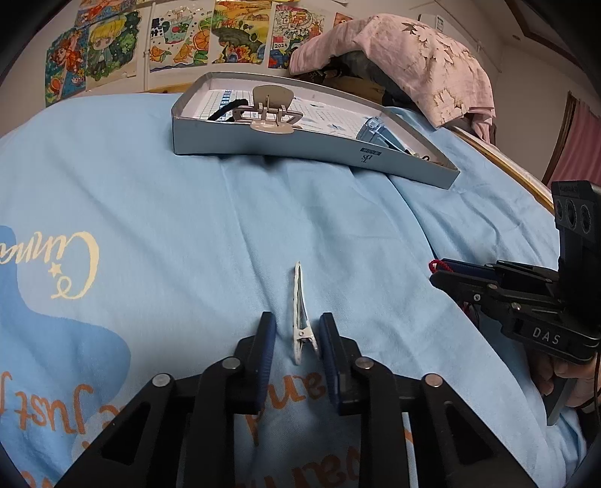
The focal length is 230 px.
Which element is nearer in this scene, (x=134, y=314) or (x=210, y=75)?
(x=134, y=314)

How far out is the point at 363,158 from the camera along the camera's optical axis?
21.2 centimetres

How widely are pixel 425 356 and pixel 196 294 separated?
0.12 metres

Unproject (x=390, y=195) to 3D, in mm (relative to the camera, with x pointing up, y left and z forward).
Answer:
(63, -89, 202)

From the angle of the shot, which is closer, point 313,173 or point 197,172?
point 197,172

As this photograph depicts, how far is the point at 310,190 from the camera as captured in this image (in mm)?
175

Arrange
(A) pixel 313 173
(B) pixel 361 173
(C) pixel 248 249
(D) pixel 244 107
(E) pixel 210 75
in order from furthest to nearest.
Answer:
(E) pixel 210 75
(B) pixel 361 173
(A) pixel 313 173
(D) pixel 244 107
(C) pixel 248 249

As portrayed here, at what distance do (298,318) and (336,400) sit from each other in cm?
4.7

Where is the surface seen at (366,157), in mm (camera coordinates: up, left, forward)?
(106, -71, 210)

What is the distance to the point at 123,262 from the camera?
0.10m

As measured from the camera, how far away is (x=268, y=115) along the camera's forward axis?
0.16m

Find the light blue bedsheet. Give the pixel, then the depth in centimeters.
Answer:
(188, 210), 13.5 centimeters

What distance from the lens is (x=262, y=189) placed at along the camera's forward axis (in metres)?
0.17

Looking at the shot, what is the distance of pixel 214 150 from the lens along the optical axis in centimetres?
17.7

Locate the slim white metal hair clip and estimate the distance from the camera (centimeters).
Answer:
[299, 314], 10.8 centimeters

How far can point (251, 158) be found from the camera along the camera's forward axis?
188 millimetres

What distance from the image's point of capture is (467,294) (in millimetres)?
121

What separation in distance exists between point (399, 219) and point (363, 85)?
0.74 m

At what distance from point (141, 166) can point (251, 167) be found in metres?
0.10
